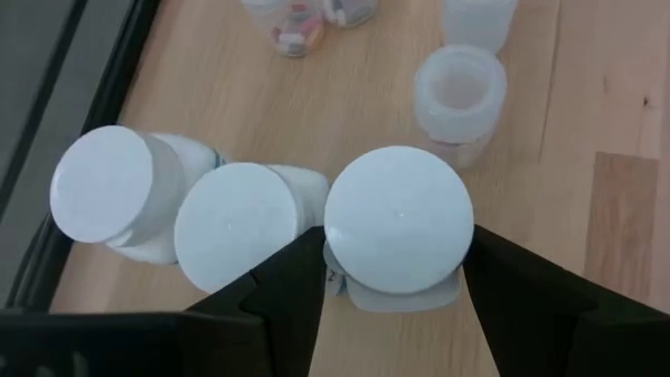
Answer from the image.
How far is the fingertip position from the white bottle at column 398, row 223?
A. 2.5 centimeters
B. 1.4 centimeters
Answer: B
